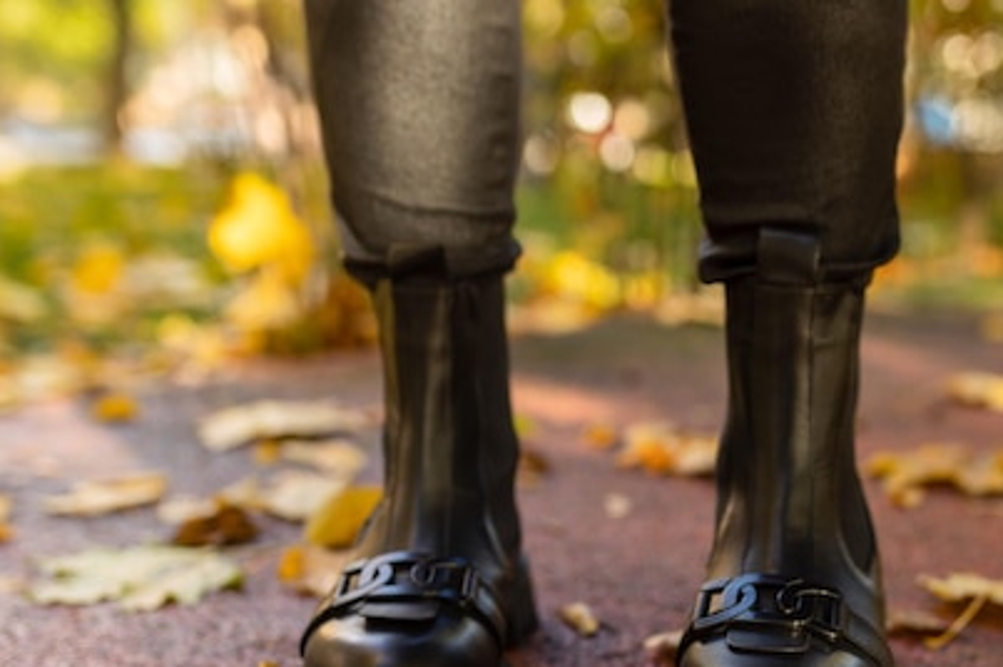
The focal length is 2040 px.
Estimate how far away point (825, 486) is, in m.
0.965
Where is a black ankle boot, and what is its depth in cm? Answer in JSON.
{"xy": [785, 571], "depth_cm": 94.6}
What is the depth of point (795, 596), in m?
0.928
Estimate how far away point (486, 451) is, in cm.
105.8
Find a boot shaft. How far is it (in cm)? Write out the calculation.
Location: (792, 429)
Opposite edges: (785, 237), (800, 576)
Apparent span = sqrt((800 - 785)^2 + (576 - 237)^2) = 339 px
Real span ≈ 15.9 cm
Depth = focal length * real span / apparent span = 2040 * 15.9 / 339 = 95.7 cm
